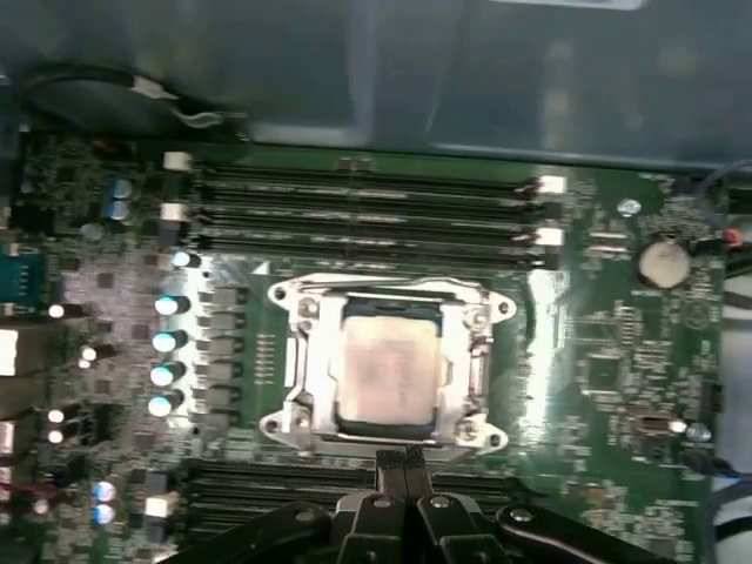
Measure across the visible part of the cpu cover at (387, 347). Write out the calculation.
Actual span ~ 6.7 cm
Edges: (384, 441), (391, 277)
Span in pixels = sqrt((391 - 384)**2 + (441 - 277)**2) = 164 px
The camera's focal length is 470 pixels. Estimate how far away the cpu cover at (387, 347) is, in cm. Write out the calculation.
Depth = focal length * actual span / span in pixels = 470 * 6.7 / 164 = 19.2 cm
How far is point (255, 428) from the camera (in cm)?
19.5
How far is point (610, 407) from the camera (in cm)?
19.7
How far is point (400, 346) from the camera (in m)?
0.188
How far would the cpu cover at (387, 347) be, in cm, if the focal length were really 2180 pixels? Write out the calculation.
Depth = focal length * actual span / span in pixels = 2180 * 6.7 / 164 = 89.1 cm
